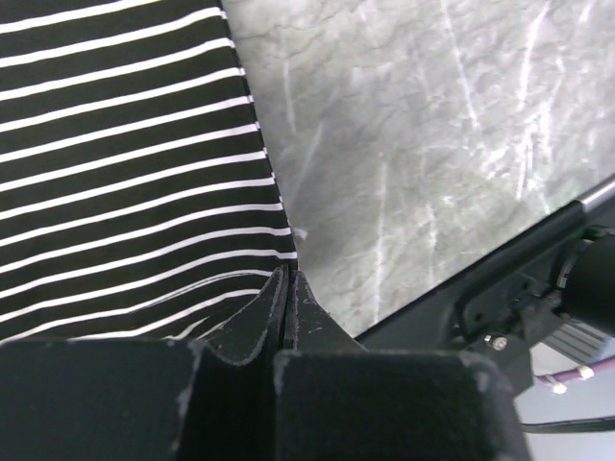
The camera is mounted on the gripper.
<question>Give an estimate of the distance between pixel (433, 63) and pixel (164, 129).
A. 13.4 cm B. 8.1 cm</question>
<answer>A.</answer>
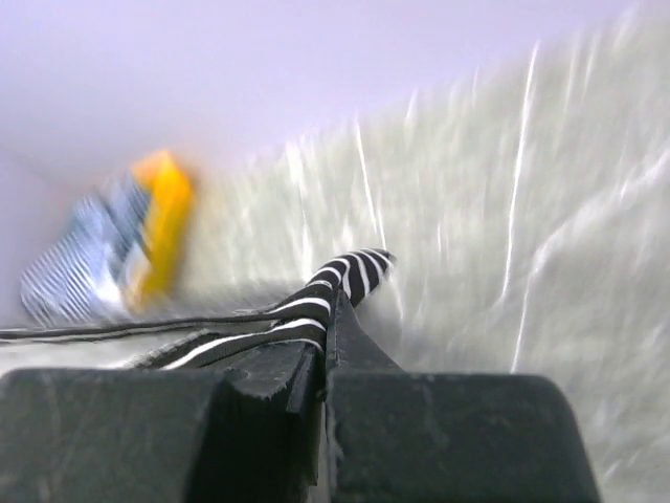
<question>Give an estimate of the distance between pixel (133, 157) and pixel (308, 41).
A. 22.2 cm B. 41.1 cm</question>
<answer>B.</answer>
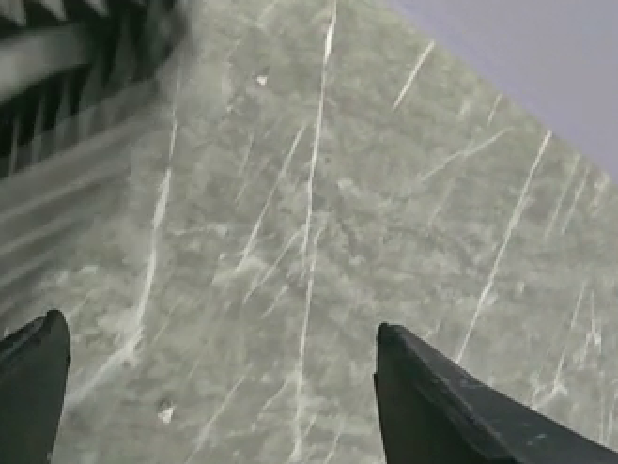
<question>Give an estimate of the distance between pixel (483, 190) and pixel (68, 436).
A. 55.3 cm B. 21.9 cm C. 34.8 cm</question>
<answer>C.</answer>
